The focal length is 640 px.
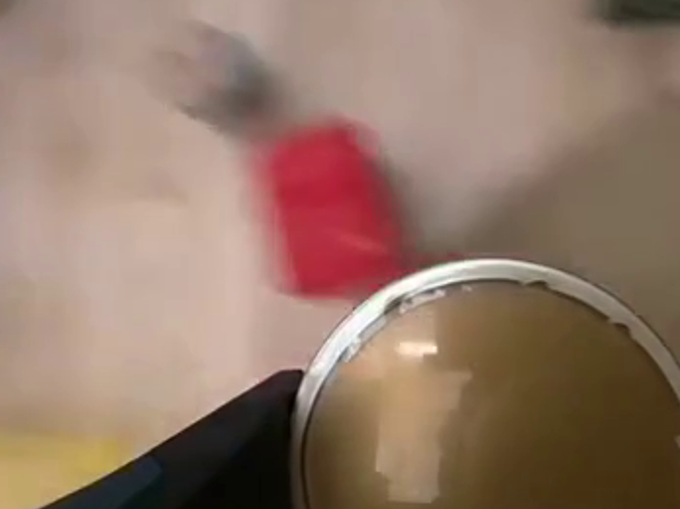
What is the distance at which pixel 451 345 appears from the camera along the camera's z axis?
0.282 feet

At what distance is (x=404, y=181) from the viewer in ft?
1.057

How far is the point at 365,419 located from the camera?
87mm

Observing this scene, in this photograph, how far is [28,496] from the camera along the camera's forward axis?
0.354 metres

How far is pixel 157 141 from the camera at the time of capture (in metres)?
0.351

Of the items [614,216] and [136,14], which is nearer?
[614,216]

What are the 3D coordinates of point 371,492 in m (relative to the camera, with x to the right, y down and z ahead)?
(0.004, 0.033, 0.086)

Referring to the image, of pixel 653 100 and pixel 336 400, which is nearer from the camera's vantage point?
pixel 336 400

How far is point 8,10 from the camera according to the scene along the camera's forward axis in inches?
14.69

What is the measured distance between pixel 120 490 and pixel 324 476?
0.030 m

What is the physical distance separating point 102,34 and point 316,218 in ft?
0.630

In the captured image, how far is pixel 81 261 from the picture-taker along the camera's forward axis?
0.356 m

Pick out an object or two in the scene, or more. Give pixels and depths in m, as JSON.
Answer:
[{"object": "tan spice cylinder", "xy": [498, 459], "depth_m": 0.082}]

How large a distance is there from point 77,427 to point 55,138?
0.508 feet

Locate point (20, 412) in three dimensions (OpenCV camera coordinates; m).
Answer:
(-0.170, 0.086, 0.358)

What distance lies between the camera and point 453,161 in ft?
1.042

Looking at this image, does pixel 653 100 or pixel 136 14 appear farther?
pixel 136 14
